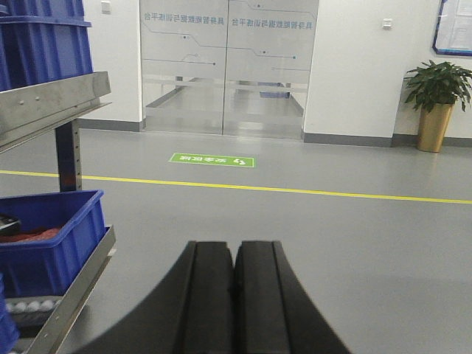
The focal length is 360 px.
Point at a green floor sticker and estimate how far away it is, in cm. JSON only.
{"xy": [217, 160], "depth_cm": 329.1}
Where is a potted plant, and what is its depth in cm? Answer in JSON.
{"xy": [441, 84], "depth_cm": 363.6}
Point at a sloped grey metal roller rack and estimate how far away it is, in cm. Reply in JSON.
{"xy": [37, 110], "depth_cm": 77.7}
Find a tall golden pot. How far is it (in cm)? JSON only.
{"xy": [435, 121], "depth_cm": 382.2}
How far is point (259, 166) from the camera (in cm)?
318.8
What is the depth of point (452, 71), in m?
3.573
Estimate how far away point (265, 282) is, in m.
0.102
